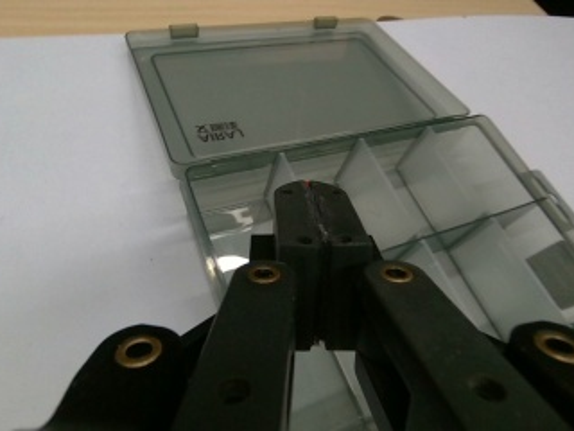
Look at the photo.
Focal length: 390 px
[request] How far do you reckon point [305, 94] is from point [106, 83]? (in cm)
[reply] 13.0 centimeters
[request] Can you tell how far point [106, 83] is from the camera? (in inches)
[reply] 9.6 inches
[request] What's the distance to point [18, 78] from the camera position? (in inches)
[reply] 9.0 inches
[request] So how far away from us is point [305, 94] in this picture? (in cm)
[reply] 27.0 centimeters
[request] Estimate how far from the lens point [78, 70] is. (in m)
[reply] 0.244 meters
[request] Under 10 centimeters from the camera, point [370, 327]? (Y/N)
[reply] Y
